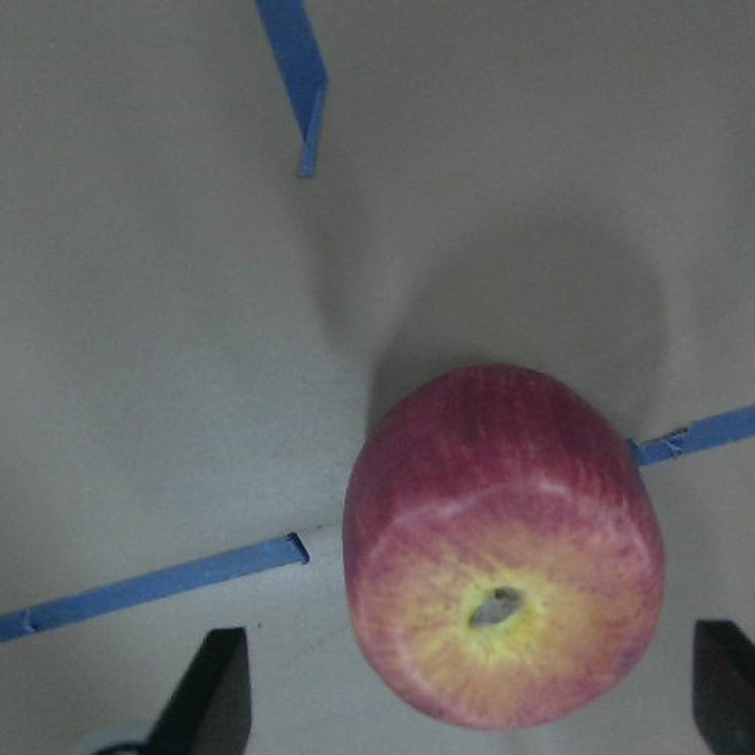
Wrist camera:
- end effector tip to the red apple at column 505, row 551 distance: 3.0 centimeters.
